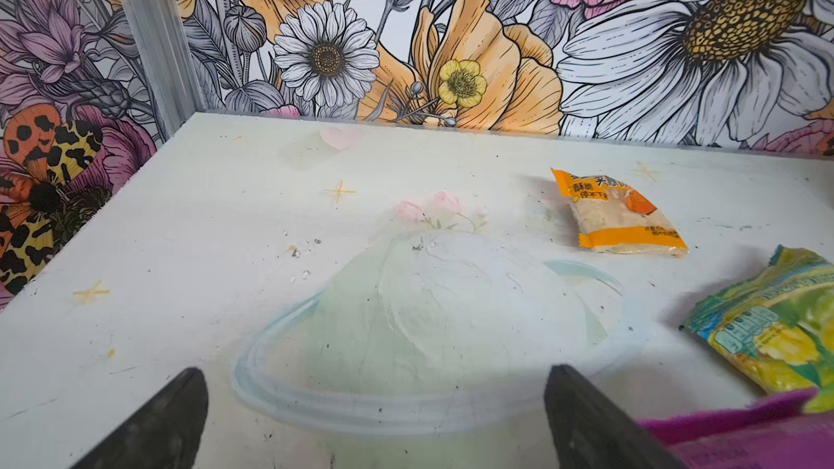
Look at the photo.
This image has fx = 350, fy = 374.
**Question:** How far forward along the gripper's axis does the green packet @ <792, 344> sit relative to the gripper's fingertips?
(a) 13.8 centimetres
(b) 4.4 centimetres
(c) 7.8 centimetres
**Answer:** (c) 7.8 centimetres

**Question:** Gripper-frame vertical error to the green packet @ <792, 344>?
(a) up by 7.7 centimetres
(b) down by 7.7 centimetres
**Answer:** (b) down by 7.7 centimetres

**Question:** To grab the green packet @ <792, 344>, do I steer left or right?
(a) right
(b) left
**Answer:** (a) right

